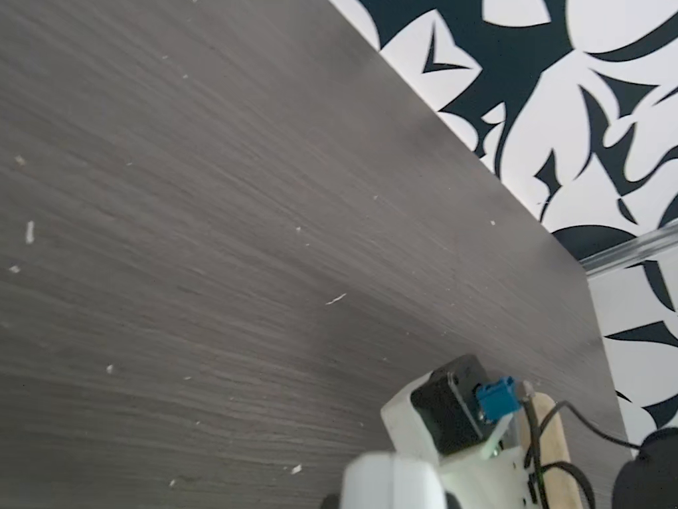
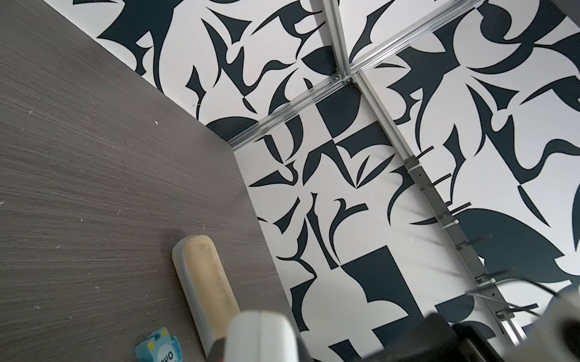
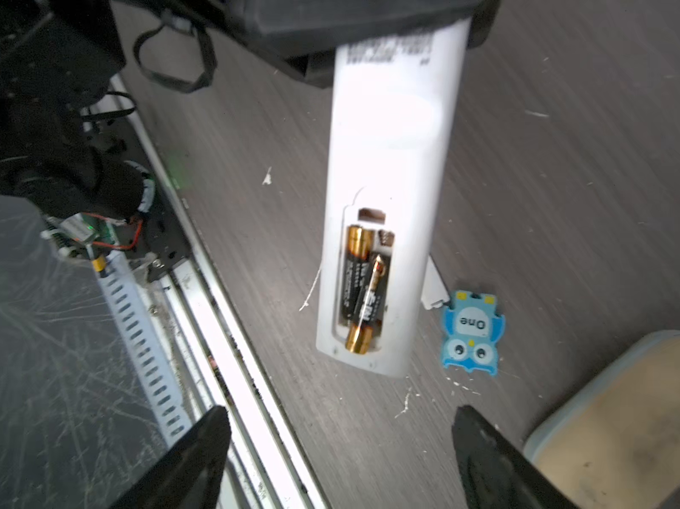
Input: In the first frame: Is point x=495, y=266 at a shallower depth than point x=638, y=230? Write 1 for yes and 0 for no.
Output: 1
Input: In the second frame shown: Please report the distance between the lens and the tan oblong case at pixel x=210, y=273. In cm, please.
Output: around 41.6 centimeters
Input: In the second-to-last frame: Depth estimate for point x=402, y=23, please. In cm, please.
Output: around 89.4 centimeters
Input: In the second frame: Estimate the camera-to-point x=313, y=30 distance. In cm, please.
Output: around 76.8 centimeters
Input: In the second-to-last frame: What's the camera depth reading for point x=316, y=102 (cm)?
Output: around 98.2 centimeters
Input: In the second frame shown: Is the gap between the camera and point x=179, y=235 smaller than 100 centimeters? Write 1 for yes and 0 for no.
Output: 1
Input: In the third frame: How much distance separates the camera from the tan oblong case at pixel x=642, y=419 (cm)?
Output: around 21.6 centimeters
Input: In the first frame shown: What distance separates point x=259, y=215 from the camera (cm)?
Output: around 31.7 centimeters
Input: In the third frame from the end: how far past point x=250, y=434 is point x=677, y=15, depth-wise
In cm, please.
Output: around 26.4 centimeters
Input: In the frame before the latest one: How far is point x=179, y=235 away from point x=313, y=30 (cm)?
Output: around 57.7 centimeters
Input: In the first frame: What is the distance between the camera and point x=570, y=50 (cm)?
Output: around 56.2 centimeters
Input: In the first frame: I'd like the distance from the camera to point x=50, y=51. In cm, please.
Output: around 25.6 centimeters
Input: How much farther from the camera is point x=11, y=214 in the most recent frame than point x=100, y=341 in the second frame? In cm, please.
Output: 10.4 centimeters
